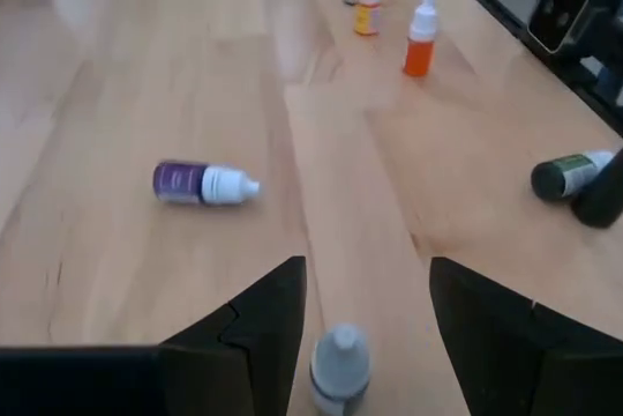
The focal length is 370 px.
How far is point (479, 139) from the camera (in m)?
0.233
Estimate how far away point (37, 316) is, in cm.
15.1
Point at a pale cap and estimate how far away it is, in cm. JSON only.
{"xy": [339, 363], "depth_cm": 10.4}
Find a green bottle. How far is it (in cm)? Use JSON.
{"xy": [570, 175], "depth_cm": 18.1}
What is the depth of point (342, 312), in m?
0.156
